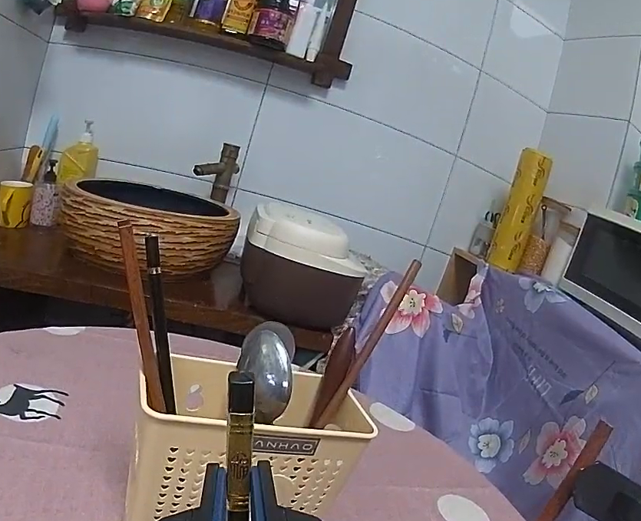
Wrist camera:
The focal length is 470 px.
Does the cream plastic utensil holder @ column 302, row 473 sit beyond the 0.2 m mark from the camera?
Yes

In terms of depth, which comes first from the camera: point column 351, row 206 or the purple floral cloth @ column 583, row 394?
The purple floral cloth @ column 583, row 394

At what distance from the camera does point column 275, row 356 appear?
0.287 m

